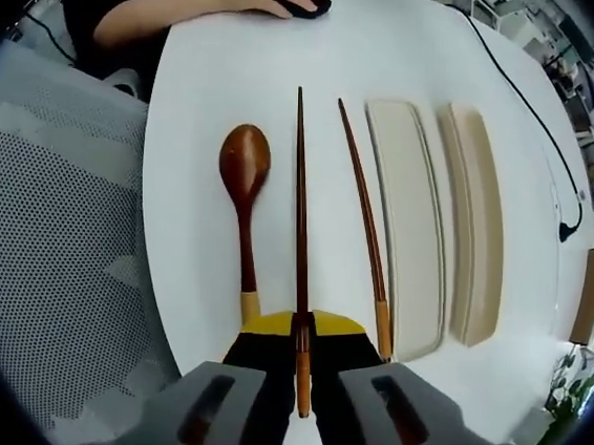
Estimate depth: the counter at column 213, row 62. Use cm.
17.9 cm.
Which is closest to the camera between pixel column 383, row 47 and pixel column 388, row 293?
Pixel column 388, row 293.
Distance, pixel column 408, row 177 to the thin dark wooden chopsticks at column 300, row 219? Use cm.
9.9 cm.
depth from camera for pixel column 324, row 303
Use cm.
15.8 cm.
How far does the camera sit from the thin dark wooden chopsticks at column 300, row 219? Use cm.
16.1 cm.
